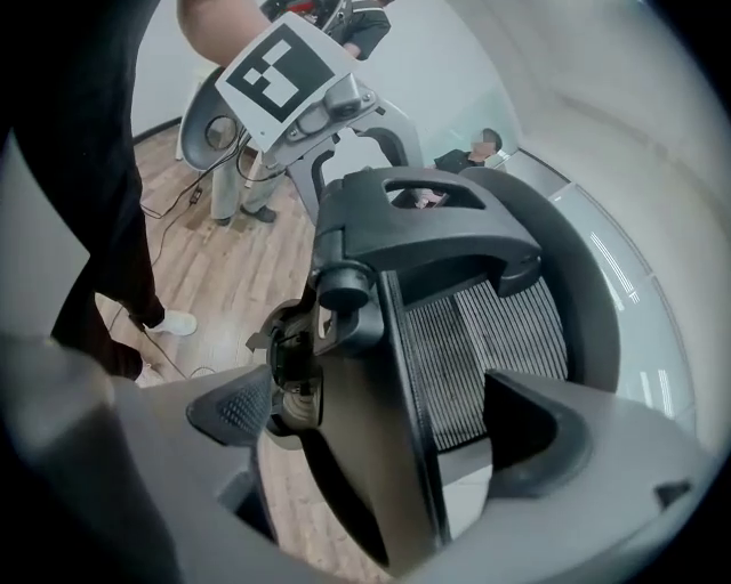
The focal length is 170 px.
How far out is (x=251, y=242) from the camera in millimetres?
1061

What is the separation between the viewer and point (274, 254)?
1157mm

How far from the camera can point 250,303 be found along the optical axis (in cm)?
89.5

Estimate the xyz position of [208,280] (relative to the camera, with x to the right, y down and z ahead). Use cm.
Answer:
(-89.2, -4.9, 76.7)

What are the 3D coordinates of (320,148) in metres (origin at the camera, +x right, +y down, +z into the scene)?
(-0.045, -0.134, 0.135)

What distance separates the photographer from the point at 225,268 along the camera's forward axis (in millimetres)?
865

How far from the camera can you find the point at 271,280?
1054mm

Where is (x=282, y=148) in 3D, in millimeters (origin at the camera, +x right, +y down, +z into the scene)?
(-81, -135, 129)

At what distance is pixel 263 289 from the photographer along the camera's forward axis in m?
0.989

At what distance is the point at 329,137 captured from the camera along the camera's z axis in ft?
0.426

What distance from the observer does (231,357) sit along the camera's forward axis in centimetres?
70.3

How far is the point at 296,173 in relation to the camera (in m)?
0.148

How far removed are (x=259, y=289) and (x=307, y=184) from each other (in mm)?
1022
